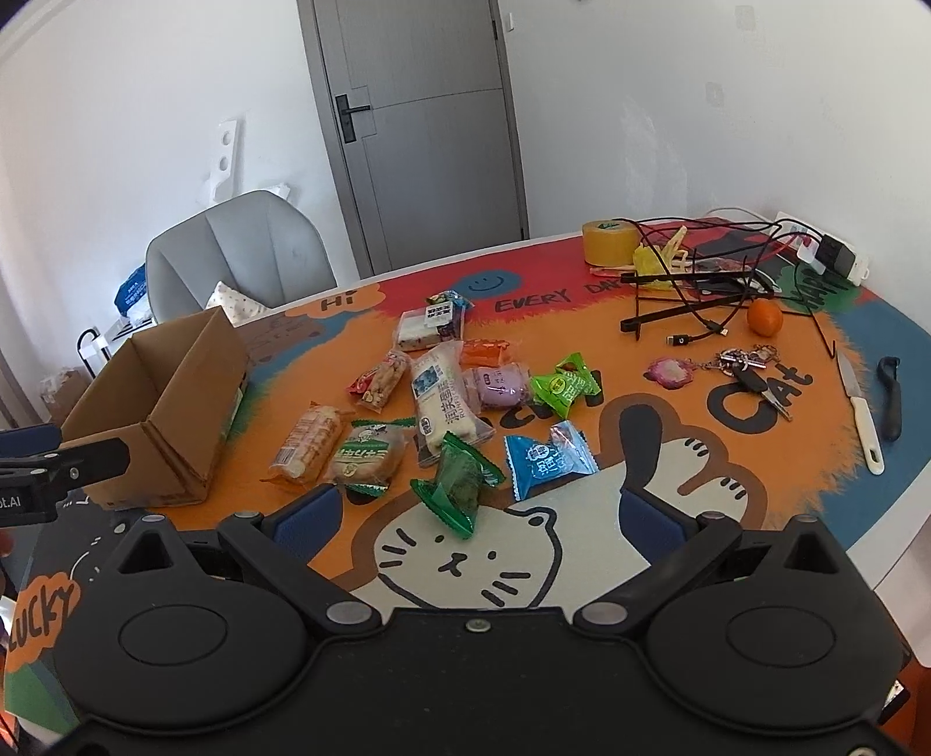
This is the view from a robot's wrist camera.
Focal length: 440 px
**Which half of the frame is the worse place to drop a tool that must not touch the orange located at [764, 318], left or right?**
right

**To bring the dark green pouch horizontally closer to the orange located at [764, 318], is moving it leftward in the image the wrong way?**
yes

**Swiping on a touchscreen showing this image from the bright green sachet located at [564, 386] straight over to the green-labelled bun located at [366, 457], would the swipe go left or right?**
left

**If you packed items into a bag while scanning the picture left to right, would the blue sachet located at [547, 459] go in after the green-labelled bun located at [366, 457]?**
yes

